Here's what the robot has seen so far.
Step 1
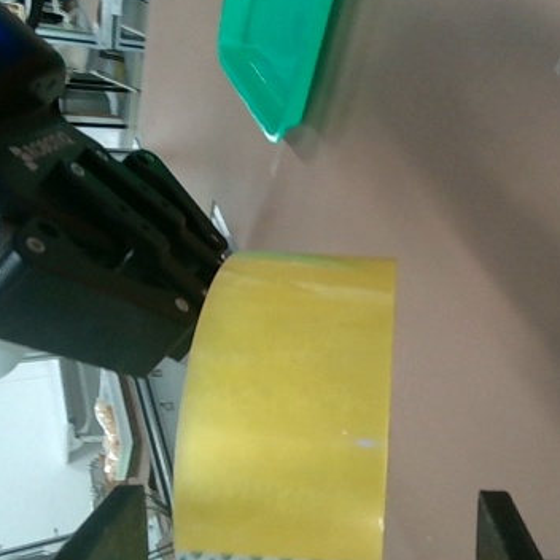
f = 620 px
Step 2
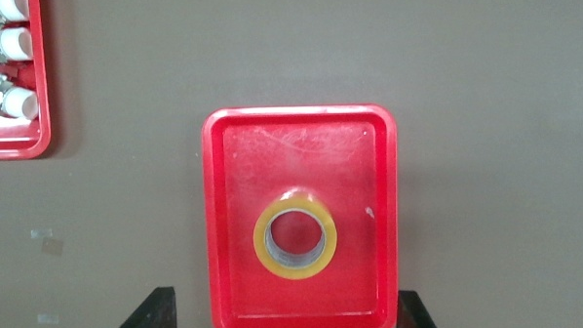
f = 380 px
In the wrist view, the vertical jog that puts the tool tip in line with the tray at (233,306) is 0.199 m down.
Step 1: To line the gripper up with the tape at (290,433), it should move 0.005 m to the left and 0.027 m up.
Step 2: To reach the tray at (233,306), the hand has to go left.
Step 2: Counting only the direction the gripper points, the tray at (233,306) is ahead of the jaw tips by 0.376 m.
